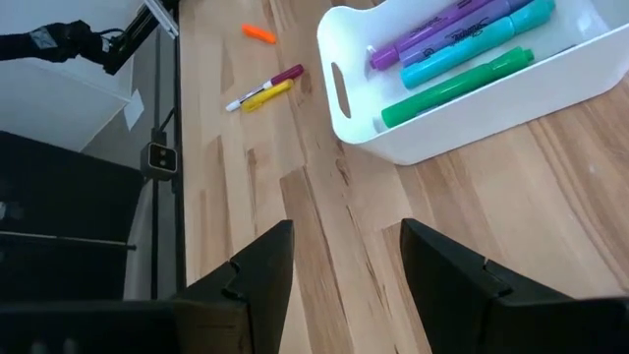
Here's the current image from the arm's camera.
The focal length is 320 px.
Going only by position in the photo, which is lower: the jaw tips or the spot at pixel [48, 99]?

The jaw tips.

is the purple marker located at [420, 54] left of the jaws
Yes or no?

No.

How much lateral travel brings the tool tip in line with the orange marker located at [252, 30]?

Left by 4.4 inches.

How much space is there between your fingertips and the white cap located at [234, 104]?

Around 15.1 inches.

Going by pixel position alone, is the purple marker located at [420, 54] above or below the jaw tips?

Above.

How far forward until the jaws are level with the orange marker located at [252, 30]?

Around 16.5 inches.

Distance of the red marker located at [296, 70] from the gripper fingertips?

Around 12.7 inches.

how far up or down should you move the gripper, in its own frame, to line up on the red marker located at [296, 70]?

Up by 1.6 inches.

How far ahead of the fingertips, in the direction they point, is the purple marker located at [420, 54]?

Around 8.2 inches.

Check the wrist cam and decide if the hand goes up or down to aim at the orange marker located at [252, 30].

Up.

